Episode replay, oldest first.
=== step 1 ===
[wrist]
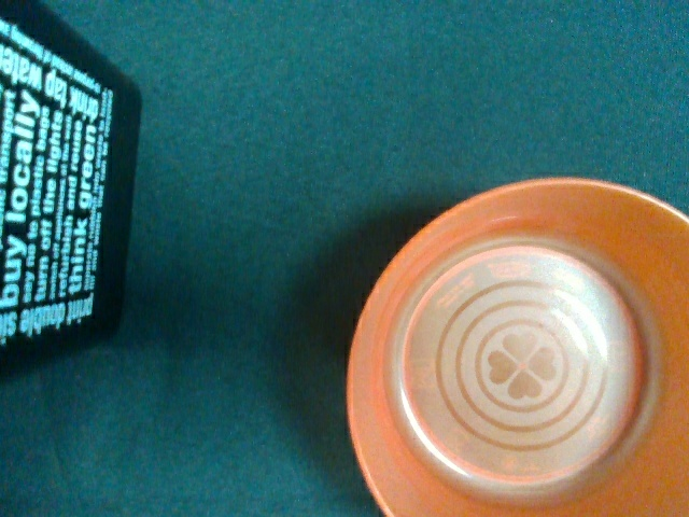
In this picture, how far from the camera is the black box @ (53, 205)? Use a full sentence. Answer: The photo places the black box @ (53, 205) at a depth of 171mm.
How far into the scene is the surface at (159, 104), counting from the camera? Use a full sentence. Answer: From the viewpoint of this photo, the surface at (159, 104) is 232mm away.
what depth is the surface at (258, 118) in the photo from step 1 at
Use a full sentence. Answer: The surface at (258, 118) in the photo from step 1 appears at a camera distance of 231mm.
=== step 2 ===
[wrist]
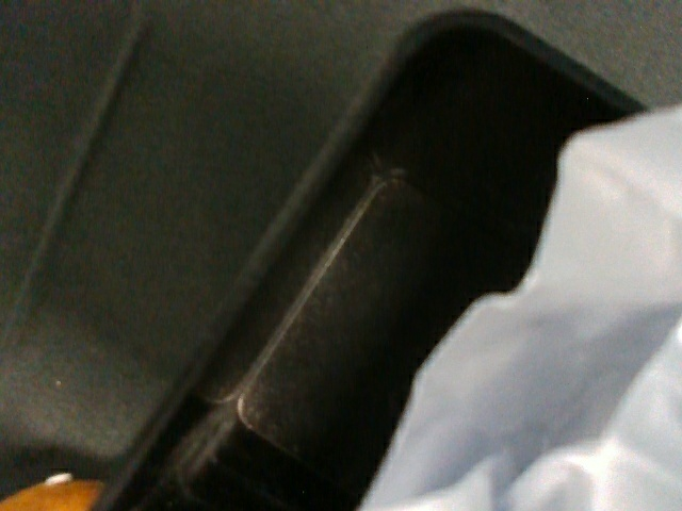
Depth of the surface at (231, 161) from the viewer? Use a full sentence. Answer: The surface at (231, 161) is at a depth of 204mm.
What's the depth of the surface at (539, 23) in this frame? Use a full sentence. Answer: The surface at (539, 23) is at a depth of 201mm.
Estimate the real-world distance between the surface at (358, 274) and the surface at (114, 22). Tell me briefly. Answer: Straight-line distance, the surface at (358, 274) to the surface at (114, 22): 109mm.
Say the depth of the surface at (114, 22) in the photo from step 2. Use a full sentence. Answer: Looking through the camera, the surface at (114, 22) in the photo from step 2 is about 204mm away.
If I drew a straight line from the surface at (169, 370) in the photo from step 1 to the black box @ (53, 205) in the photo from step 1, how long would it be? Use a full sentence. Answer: The estimated distance from the black box @ (53, 205) in the photo from step 1 to the surface at (169, 370) in the photo from step 1 is 82mm.
